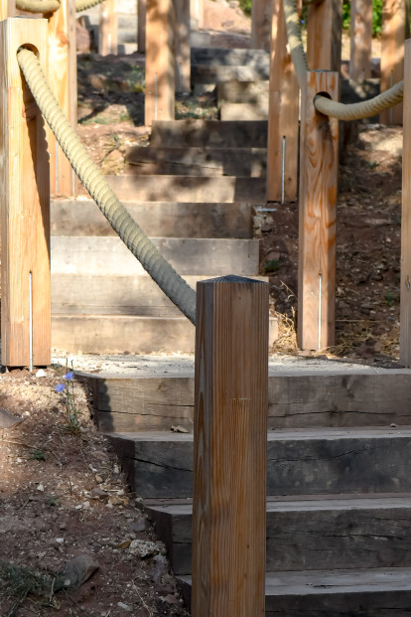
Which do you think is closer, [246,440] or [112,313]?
[246,440]

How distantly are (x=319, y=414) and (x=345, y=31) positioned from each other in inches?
480

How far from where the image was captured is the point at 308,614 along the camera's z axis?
2.83 meters

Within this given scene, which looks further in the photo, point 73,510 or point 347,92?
point 347,92

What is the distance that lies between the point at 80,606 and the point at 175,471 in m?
0.62

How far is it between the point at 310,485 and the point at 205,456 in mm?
1152

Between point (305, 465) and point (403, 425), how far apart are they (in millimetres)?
611

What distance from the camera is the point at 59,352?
4611 millimetres

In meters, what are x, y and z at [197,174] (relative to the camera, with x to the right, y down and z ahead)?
(-0.06, -0.86, 6.68)

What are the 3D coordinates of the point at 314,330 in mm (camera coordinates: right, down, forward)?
(515, 104, 4933)

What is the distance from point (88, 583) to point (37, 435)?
0.64m

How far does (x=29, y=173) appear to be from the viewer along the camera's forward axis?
3.70 metres

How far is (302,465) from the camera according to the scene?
3.40 metres

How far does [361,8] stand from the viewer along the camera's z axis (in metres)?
9.17

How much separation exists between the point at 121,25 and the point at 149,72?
5961mm

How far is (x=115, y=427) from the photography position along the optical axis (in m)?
3.57

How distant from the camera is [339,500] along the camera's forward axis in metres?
3.28

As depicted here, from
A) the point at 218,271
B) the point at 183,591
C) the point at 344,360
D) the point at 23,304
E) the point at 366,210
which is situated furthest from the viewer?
the point at 366,210

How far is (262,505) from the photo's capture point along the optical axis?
2.33 m

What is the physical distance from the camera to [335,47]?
6401mm

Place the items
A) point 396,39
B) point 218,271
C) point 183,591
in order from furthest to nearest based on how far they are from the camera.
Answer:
point 396,39, point 218,271, point 183,591

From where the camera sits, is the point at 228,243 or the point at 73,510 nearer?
the point at 73,510

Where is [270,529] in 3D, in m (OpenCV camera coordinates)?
(0.19, 0.66, 3.08)
